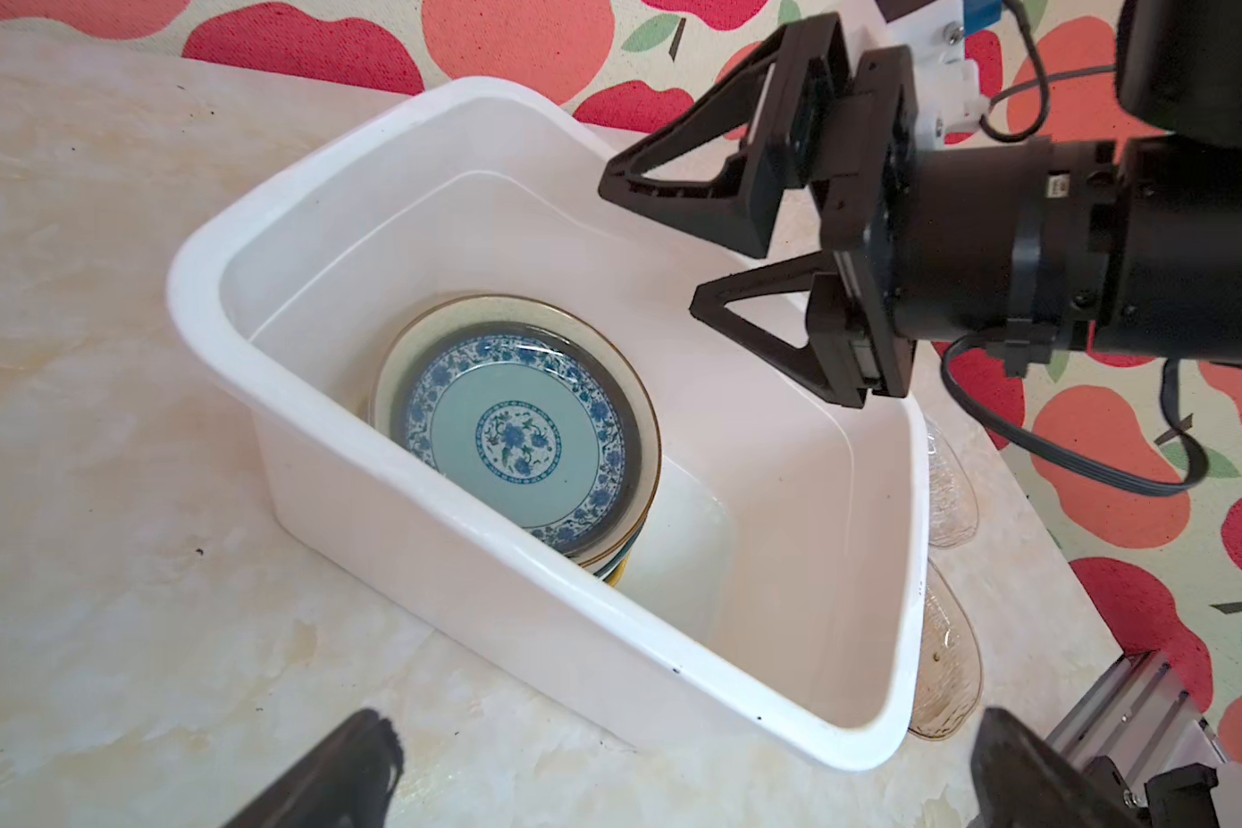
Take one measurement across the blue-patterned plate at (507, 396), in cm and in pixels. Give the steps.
Real size ≈ 17.6 cm
Edge pixels: (407, 329), (653, 492)
Size in pixels = √((653 − 407)² + (492 − 329)²) = 295 px
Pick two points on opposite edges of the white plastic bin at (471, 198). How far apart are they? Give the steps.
Real size ≈ 33.0 cm
Edge pixels: (261, 185), (908, 716)
Size in pixels = √((908 − 261)² + (716 − 185)²) = 837 px
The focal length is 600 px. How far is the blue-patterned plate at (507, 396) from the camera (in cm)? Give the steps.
Distance from the camera = focal length × real size / size in pixels = 600 × 17.6 / 295 = 35.8 cm
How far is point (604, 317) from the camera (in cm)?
42.2
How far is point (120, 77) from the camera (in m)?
0.426
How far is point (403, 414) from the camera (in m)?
0.336
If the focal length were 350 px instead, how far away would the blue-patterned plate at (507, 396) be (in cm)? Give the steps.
Distance from the camera = focal length × real size / size in pixels = 350 × 17.6 / 295 = 20.9 cm
